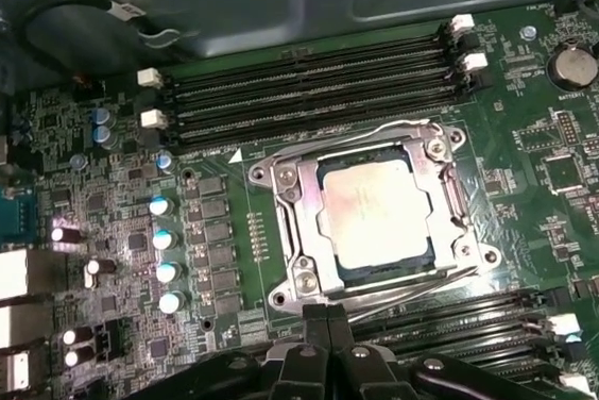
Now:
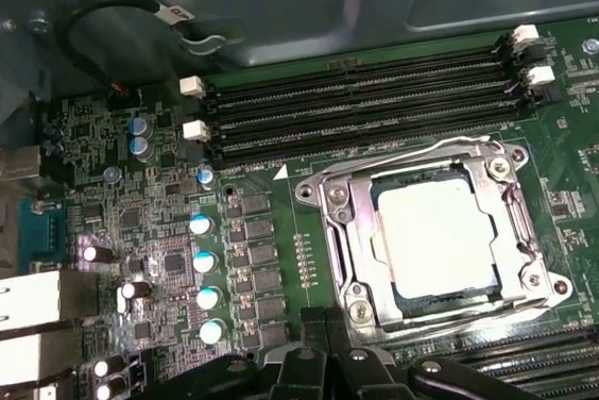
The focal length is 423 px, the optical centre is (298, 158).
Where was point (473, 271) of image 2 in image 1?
[409, 243]
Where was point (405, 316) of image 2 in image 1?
[347, 285]
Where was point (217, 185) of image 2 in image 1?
[176, 169]
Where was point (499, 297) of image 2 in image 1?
[433, 267]
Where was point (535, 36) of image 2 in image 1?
[471, 25]
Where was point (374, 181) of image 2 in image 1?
[321, 163]
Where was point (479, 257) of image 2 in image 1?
[415, 231]
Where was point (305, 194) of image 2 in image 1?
[258, 176]
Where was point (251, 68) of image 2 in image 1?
[208, 59]
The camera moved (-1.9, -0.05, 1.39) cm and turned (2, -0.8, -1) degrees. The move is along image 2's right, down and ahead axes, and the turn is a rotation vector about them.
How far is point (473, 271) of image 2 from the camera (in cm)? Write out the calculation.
Match in image 1: (409, 243)
Lens distortion: small
Corrected for the turn = (409, 243) rotated by (-2, 0.8, 1) degrees = (415, 261)
Parallax in x = 415 − 473 = -58 px
Pixels from centre = 415 − 298 = 117 px
Depth = (focal length × move right − pixels from centre × move ahead) ÷ parallax = (423 × (-1.9) − 117 × 1.39) ÷ (-58) = (-803.7 − 162.63) ÷ (-58) = -966.33 ÷ (-58) = 16.7 cm
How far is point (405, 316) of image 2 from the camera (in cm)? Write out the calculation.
Match in image 1: (347, 285)
Lens distortion: small
Corrected for the turn = (347, 285) rotated by (-2, 0.8, 1) degrees = (351, 302)
Parallax in x = 351 − 405 = -54 px
Pixels from centre = 351 − 298 = 53 px
Depth = (focal length × move right − pixels from centre × move ahead) ÷ parallax = (423 × (-1.9) − 53 × 1.39) ÷ (-54) = (-803.7 − 73.67) ÷ (-54) = -877.37 ÷ (-54) = 16.2 cm
